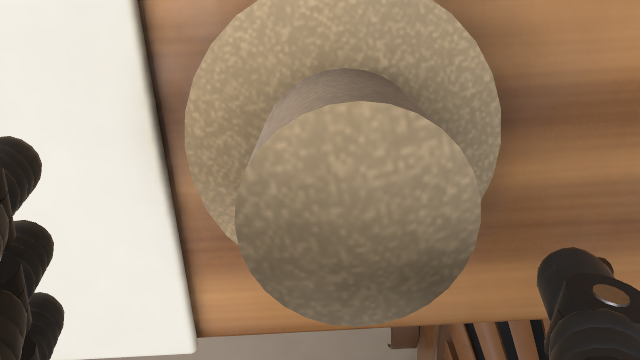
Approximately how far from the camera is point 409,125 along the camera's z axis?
0.357 ft

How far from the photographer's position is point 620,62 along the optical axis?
0.732 feet

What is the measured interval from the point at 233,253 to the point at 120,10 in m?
0.128

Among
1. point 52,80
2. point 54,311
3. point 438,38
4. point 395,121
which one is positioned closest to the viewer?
point 395,121

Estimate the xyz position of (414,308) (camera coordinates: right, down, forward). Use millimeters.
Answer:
(25, 33, 126)

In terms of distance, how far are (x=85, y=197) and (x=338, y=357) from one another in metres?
1.028

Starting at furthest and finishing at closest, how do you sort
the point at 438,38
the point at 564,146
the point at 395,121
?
the point at 564,146 → the point at 438,38 → the point at 395,121

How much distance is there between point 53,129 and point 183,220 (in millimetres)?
73

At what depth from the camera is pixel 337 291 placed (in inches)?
4.70

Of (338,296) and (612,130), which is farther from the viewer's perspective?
(612,130)

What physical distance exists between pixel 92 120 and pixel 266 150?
0.479 ft

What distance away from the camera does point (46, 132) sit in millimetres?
224

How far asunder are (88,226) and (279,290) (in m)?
0.158

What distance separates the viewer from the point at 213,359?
116.1 cm

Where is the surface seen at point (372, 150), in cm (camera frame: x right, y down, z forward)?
(1.2, -0.7, 10.8)

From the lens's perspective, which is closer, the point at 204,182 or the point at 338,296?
the point at 338,296

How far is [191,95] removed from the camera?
177mm

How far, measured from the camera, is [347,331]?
1.136m

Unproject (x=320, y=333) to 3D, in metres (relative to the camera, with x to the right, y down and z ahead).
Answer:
(0.001, 0.361, 1.137)

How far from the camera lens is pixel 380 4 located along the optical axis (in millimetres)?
164

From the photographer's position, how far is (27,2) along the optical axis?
0.673 feet

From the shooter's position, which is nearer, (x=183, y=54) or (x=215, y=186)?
(x=215, y=186)
